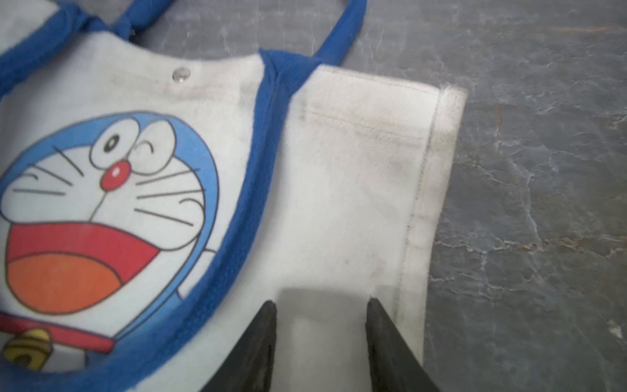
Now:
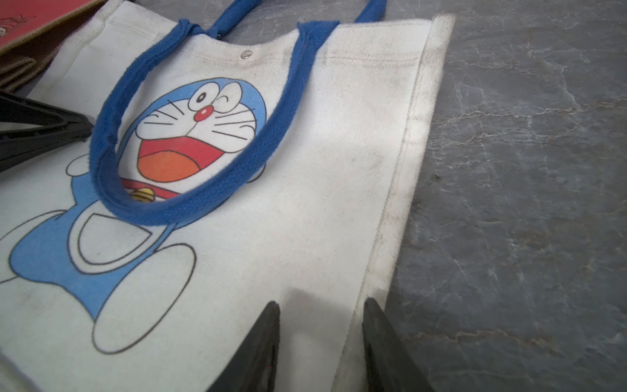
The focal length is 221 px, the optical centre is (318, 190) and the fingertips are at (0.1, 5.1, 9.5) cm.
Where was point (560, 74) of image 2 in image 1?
[526, 186]
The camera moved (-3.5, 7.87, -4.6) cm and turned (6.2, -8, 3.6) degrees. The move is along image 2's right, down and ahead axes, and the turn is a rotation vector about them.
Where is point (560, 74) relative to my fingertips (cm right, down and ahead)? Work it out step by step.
Same point in image 1: (526, 186)
Lens distortion: small
With the camera's turn undone = (526, 186) rotated by (-6.2, 8, -3.6) degrees = (594, 195)
Parallax in y = 195 − 74 = 121 px
Pixels from centre = 195 − 190 = 5 px
Depth = (focal length × move down − pixels from centre × move ahead) / parallax = (221 × 7.87 − 5 × (-4.6)) / 121 = (1739.27 − (-23)) / 121 = 1762.27 / 121 = 14.6 cm
Right of the camera ≈ 16.1 cm
Down from the camera ≈ -7.1 cm
From the fingertips = (right, down, depth) − fingertips = (16.1, -7.1, 14.6) − (0.1, 5.1, 9.5) = (16.0, -12.2, 5.1) cm
Between the fingers? no
